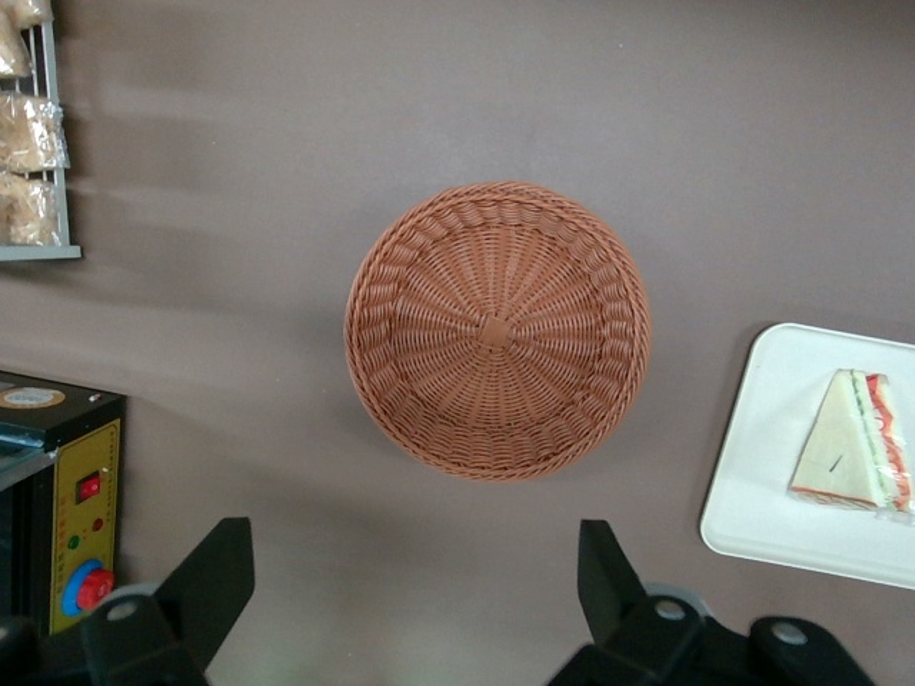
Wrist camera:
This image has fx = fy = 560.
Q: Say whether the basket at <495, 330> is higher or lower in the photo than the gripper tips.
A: higher
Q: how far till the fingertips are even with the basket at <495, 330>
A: roughly 41 centimetres
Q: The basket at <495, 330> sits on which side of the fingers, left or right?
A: right
